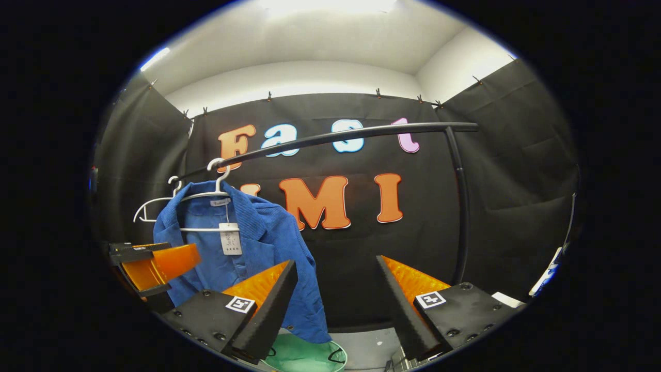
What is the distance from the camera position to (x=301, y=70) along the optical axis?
1193 mm

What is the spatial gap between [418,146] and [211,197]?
106.7 centimetres

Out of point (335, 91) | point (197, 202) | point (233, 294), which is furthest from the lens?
point (335, 91)

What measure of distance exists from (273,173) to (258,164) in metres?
0.116

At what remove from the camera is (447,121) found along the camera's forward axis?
37.53 inches

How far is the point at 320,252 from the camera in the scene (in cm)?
86.0

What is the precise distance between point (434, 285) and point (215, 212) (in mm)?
455

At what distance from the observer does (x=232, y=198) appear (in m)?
0.365

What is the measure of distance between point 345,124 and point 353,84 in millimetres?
794

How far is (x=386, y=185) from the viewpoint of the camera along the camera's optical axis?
0.886 meters

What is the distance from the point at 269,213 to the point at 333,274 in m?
0.700

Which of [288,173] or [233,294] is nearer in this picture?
[233,294]

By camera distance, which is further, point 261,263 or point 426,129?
point 261,263

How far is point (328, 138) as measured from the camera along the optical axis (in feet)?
0.895

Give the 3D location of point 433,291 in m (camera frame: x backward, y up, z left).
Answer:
(-0.070, -0.074, -0.064)

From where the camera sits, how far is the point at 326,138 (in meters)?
0.273

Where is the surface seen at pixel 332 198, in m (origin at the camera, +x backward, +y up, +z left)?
(-0.885, -0.053, -0.005)

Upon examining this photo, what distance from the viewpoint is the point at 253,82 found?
41.22 inches

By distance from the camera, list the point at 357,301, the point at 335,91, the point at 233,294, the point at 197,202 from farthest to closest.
1. the point at 335,91
2. the point at 357,301
3. the point at 197,202
4. the point at 233,294

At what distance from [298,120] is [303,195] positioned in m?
0.544

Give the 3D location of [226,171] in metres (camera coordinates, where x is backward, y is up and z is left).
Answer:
(-0.358, 0.053, 0.270)

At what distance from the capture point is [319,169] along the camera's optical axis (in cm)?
90.0
